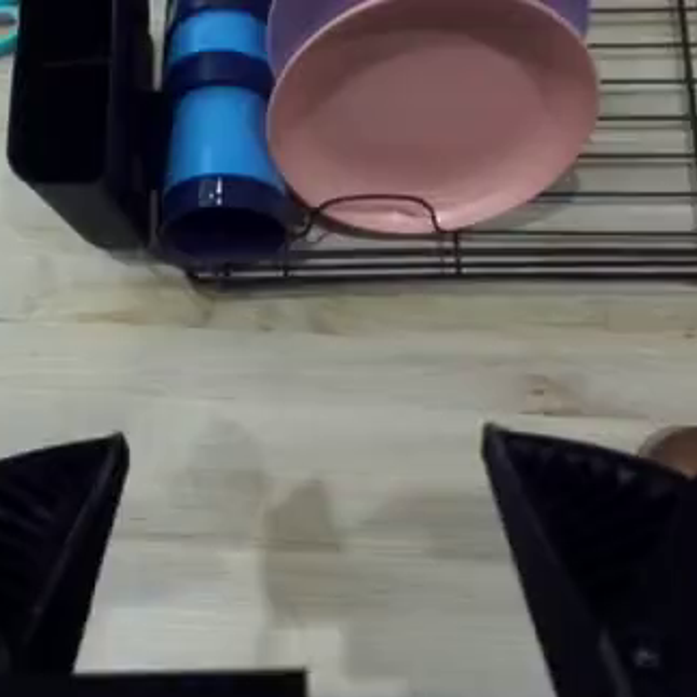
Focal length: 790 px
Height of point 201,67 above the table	91 mm
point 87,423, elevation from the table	0 mm
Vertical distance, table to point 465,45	138 mm
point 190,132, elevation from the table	88 mm
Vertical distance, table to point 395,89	111 mm
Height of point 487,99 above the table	104 mm
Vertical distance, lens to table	491 mm
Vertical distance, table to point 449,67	125 mm
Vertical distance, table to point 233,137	91 mm
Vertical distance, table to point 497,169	58 mm
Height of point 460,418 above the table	0 mm
